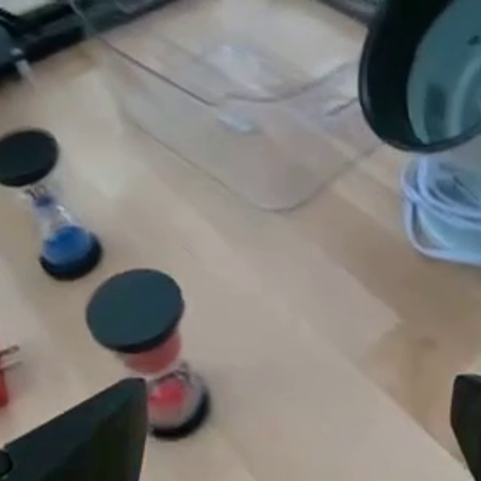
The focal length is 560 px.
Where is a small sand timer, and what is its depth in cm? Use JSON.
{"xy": [21, 156], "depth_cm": 34.2}
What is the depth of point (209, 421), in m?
0.336
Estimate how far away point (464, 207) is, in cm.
37.4
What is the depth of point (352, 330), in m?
0.366
